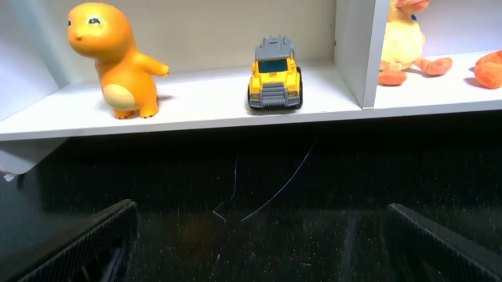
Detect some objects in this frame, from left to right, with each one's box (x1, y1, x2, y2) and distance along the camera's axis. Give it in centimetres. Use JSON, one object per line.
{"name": "orange dinosaur toy", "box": [68, 2, 169, 119], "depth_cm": 25.5}
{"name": "yellow toy truck", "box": [248, 35, 303, 110], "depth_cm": 27.6}
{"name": "yellow plush duck", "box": [379, 0, 453, 85], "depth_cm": 32.0}

